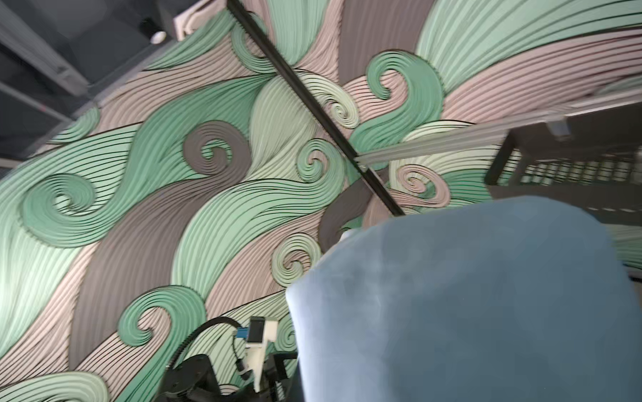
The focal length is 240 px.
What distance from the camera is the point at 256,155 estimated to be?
726 millimetres

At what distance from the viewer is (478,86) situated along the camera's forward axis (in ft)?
1.35

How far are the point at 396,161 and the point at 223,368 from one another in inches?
29.86

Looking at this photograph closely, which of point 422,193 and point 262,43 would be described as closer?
point 262,43

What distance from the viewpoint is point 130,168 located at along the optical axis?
59.6 centimetres

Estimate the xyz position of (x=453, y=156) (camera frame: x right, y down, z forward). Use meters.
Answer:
(0.323, -0.101, 0.573)

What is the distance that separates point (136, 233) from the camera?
23.75 inches

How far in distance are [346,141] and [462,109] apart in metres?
0.40

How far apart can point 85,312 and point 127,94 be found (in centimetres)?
48.0

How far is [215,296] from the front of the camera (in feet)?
2.25

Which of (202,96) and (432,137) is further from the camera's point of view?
(202,96)

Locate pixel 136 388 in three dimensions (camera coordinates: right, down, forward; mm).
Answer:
(-450, 426, 608)

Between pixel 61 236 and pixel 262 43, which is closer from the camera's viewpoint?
pixel 61 236

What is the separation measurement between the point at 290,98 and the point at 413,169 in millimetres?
435

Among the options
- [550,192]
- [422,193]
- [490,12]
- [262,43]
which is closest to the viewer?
[550,192]

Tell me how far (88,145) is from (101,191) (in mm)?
101

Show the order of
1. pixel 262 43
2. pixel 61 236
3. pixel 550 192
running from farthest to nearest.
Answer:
pixel 262 43 → pixel 61 236 → pixel 550 192

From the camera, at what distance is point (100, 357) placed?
0.58 metres

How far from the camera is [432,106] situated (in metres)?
0.50

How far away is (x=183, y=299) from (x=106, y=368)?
0.647ft

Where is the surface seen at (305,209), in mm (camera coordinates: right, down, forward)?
(-50, 27, 797)

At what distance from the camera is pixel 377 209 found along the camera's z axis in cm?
92.2

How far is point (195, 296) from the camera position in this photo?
2.149 feet
